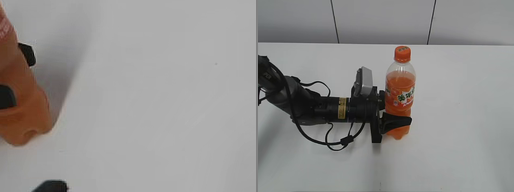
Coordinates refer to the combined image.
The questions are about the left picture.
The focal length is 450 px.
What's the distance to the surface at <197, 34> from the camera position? 49.9 cm
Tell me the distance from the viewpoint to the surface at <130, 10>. 54.5 cm
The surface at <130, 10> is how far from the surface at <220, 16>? 10.7 cm
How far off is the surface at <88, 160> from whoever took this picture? 42.1 cm
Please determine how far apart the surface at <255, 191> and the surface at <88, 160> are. 15.4 cm
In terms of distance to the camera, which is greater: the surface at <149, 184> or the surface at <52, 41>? The surface at <52, 41>
